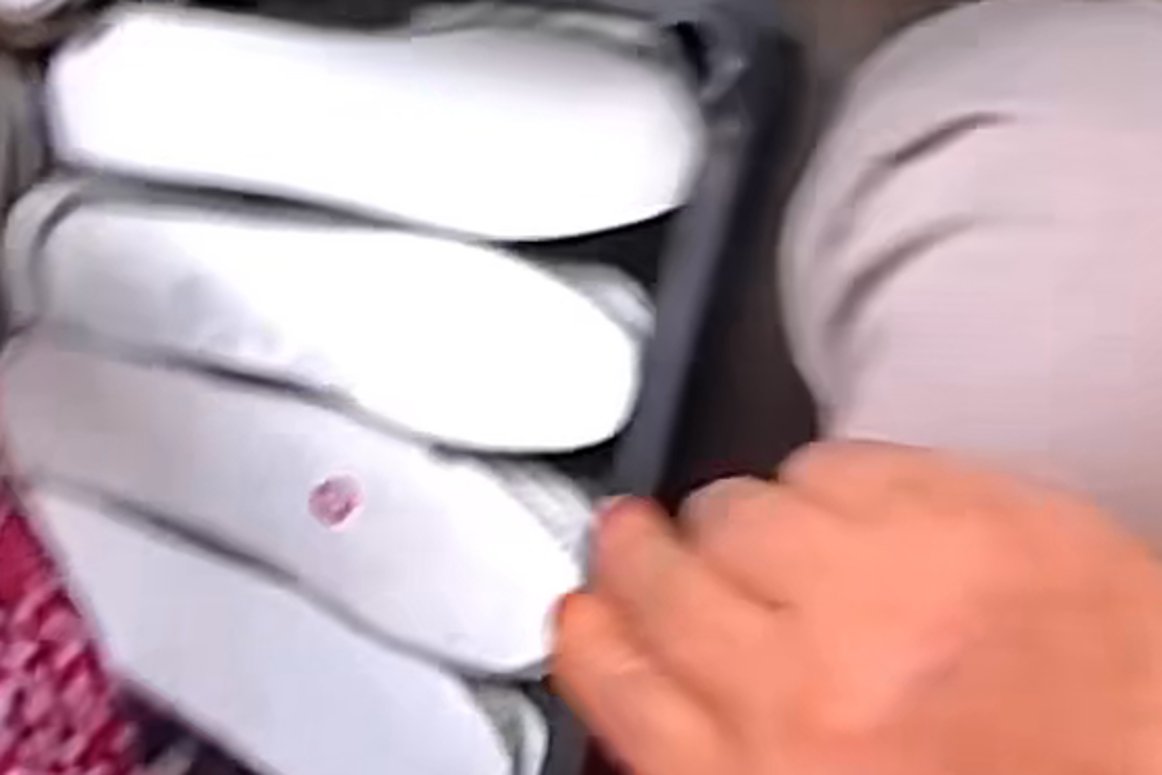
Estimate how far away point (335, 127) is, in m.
0.509
